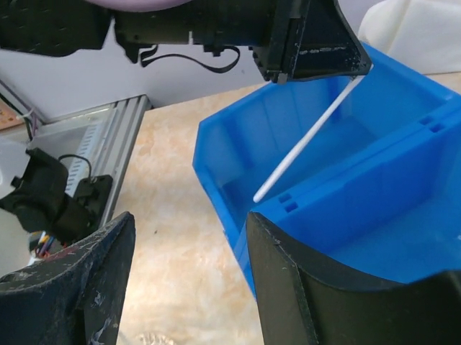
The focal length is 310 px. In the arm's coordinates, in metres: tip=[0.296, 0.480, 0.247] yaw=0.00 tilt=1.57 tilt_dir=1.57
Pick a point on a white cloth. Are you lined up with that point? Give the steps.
White cloth: at (441, 35)
Going straight down, the gripper lands at: (269, 329)
Gap right in the image ≈ 0.263 m
Gap up in the image ≈ 0.287 m
Image right, in the arm's axes = (cos(yaw), sin(yaw)) = (cos(0.00), sin(0.00)) = (1.000, 0.000)
Image up, in the arm's axes = (-sin(yaw), cos(yaw)) = (0.000, 1.000)
Move = gap right · image right + gap up · image up = 0.263 · (1.000, 0.000) + 0.287 · (0.000, 1.000) = (0.263, 0.287) m
Target = tip + move = (0.296, 0.480) + (0.263, 0.287) = (0.559, 0.767) m
Distance to move = √(0.263² + 0.287²) = 0.389 m
Lined up (within 0.02 m)? 0.389 ≥ 0.02, so no
